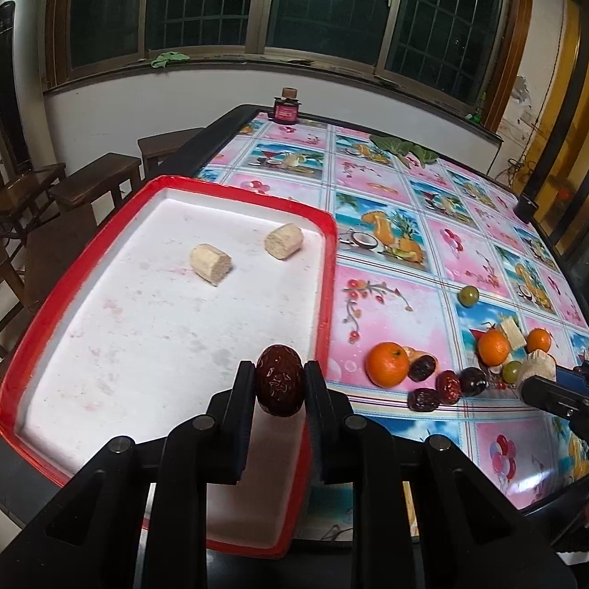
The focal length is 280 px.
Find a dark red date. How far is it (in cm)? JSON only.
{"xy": [279, 385], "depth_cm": 10.8}
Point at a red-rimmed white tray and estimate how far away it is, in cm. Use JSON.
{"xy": [43, 308], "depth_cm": 15.2}
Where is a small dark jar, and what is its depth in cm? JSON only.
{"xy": [286, 107], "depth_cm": 52.5}
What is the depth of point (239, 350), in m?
0.197
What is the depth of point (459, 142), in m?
1.088
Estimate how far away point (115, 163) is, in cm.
92.6
